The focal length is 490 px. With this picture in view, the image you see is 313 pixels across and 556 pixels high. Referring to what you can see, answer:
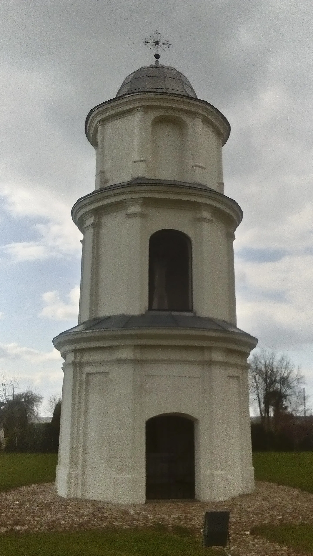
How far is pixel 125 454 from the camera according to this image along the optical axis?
1201cm

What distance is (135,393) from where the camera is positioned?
1232 cm

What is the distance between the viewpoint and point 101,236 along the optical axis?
48.8ft

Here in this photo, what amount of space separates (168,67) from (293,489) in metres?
14.6

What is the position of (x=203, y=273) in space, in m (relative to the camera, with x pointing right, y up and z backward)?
(1.35, 0.13, -14.02)

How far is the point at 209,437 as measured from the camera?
40.9ft

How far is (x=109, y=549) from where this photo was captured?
8.55m

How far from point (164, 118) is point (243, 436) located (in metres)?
9.89

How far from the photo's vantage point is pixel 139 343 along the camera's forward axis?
12.5 metres

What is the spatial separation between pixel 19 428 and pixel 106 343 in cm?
3056

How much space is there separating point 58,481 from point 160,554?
5.94 m

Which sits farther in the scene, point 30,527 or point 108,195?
point 108,195

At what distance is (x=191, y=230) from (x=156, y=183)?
5.64 feet

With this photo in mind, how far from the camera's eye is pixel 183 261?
50.2 feet

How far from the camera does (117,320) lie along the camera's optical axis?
13234 millimetres

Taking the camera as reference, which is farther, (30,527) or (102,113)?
(102,113)

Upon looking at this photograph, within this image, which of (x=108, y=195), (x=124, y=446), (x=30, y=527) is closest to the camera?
(x=30, y=527)

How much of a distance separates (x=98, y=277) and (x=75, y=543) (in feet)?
24.8

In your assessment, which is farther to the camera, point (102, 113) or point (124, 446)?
point (102, 113)

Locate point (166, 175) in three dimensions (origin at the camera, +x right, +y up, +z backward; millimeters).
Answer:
(307, 3172, -15125)

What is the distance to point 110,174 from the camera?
15539 millimetres

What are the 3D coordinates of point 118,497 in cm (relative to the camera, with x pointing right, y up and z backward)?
(-92, -530, -1179)

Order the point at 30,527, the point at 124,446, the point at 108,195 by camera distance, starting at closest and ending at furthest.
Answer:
1. the point at 30,527
2. the point at 124,446
3. the point at 108,195
